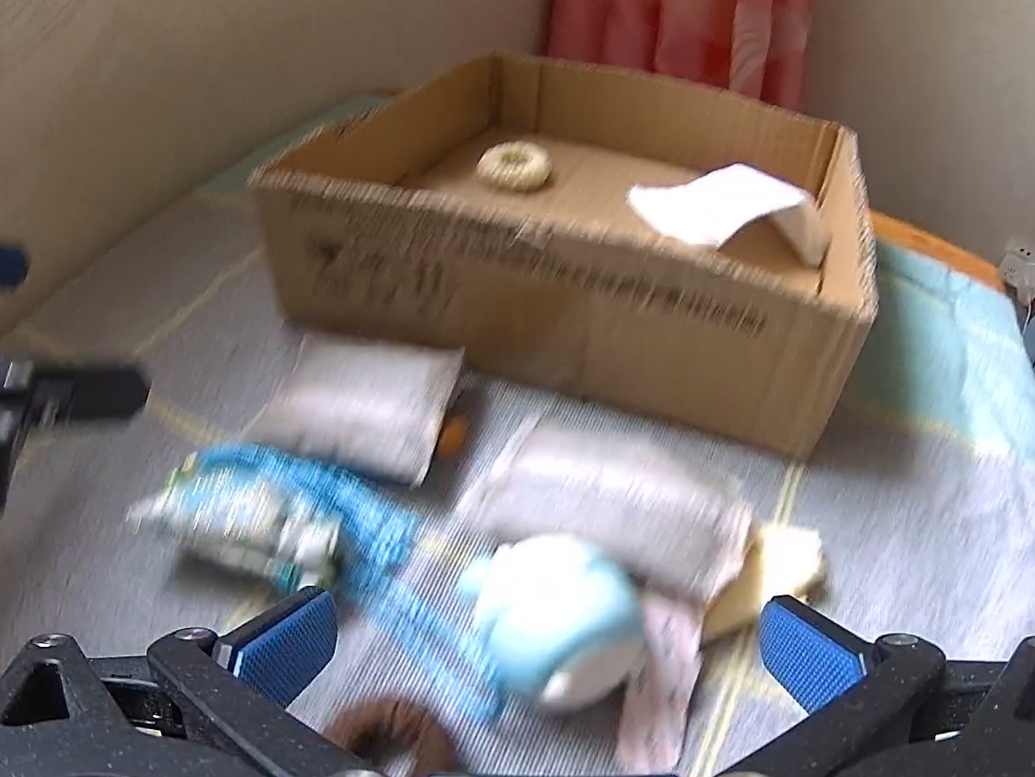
For this image, determine the depth of the light blue plush toy located at 555,609. Answer in a sentence. The camera depth at the light blue plush toy located at 555,609 is 16.7 cm.
For this image, determine the depth of the brown scrunchie located at 378,729. Answer in a sentence. The camera depth at the brown scrunchie located at 378,729 is 17.1 cm.
the light blue plush toy located at 555,609 how wide
Answer in a sentence. The light blue plush toy located at 555,609 has a width of 4.4 cm.
The brown scrunchie located at 378,729 to the light blue plush toy located at 555,609, how far? Answer in a sentence. The straight-line distance between the brown scrunchie located at 378,729 and the light blue plush toy located at 555,609 is 6.3 cm.
